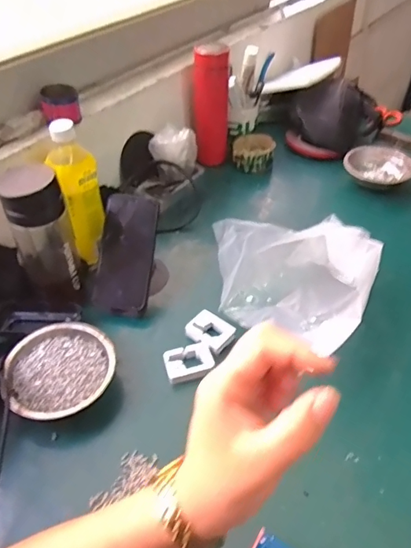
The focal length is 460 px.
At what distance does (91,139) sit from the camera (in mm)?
733

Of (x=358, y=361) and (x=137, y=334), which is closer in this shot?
(x=358, y=361)

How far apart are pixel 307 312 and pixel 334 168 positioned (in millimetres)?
420

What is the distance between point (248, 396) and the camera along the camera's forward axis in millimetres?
259

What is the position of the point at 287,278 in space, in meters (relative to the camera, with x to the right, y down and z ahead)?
(0.125, 0.006, 0.691)

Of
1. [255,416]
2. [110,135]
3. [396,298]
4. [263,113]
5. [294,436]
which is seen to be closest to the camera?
[294,436]

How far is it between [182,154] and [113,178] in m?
0.13

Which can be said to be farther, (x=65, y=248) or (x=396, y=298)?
(x=396, y=298)

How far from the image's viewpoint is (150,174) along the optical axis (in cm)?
84.8

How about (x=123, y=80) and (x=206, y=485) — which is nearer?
(x=206, y=485)

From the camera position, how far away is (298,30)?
3.825ft

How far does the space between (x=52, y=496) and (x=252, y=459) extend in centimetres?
38.7

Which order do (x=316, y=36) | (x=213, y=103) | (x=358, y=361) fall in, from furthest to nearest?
(x=316, y=36) → (x=213, y=103) → (x=358, y=361)

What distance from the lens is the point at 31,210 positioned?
550 millimetres

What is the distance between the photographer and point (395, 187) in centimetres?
90.3

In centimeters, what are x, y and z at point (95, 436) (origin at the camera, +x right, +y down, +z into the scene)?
(-13.5, 20.0, 56.5)

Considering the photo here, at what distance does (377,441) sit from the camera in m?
0.51

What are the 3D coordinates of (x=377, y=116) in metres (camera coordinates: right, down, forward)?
(0.420, -0.385, 1.109)

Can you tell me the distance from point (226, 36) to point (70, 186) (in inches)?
21.83

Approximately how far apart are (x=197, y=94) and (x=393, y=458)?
677 mm

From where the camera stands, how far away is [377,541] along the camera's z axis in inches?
17.50

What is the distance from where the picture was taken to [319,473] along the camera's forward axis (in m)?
0.49

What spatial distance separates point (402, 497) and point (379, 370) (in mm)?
154
